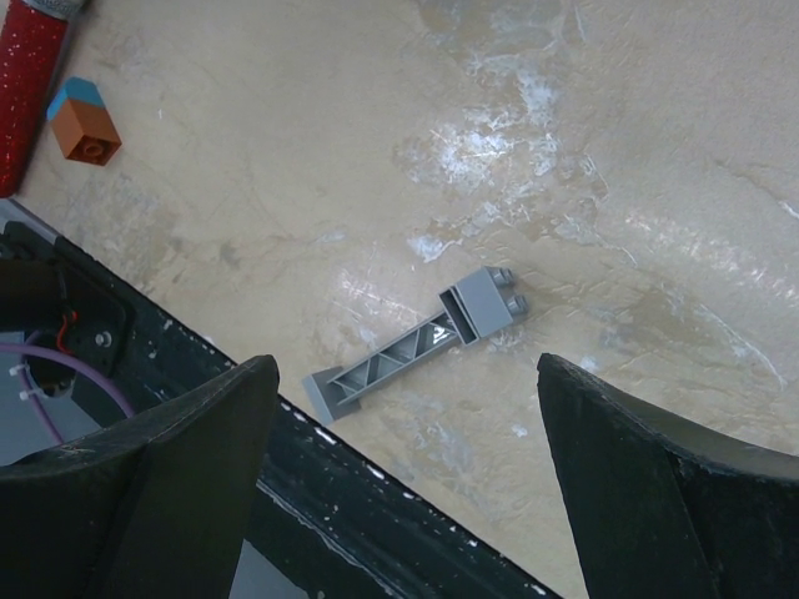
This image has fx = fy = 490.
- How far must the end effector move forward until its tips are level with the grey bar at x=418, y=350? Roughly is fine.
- 3 in
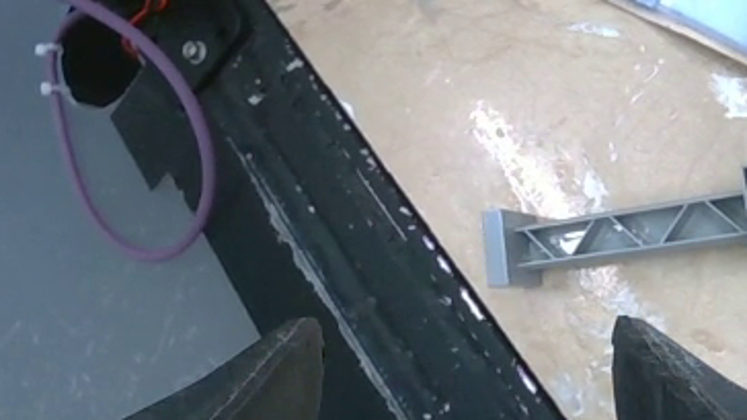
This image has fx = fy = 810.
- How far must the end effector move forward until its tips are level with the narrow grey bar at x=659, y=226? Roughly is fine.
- 5 in
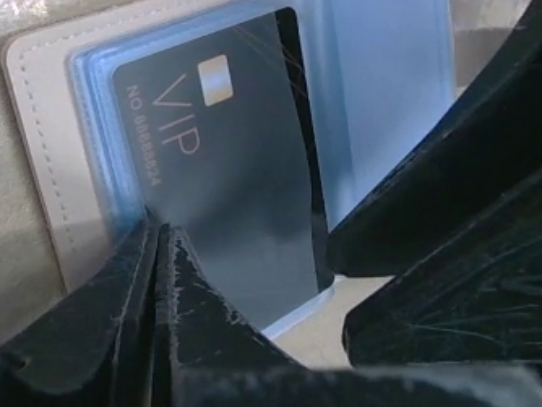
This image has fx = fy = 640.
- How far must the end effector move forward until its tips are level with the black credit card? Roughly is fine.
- 1 in
